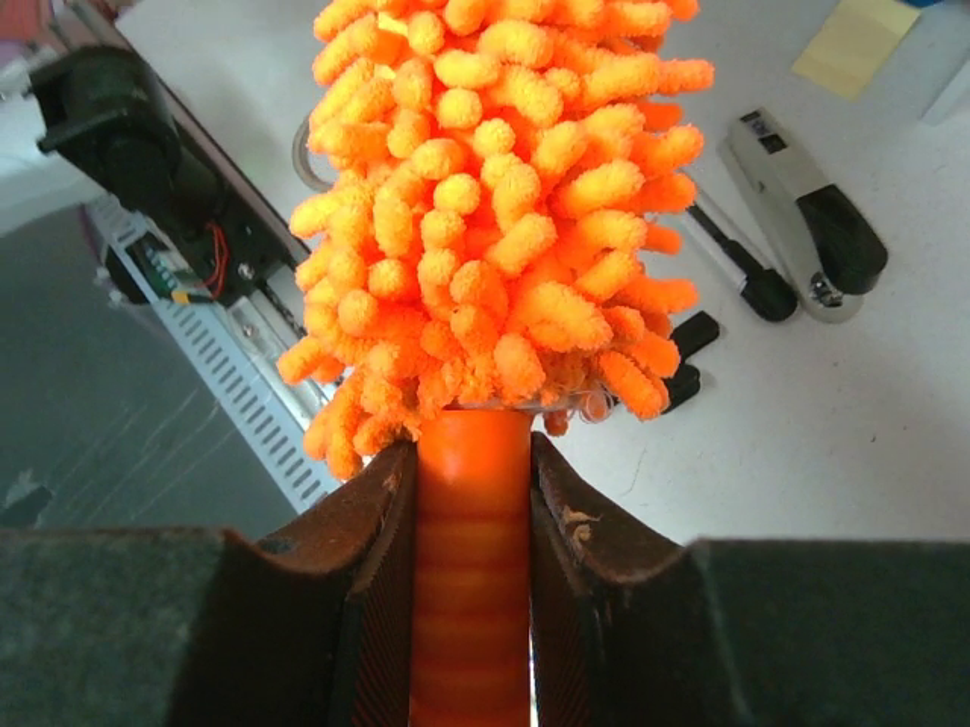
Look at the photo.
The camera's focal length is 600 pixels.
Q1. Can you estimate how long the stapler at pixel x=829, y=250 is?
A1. around 0.148 m

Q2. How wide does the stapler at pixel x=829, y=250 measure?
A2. around 0.053 m

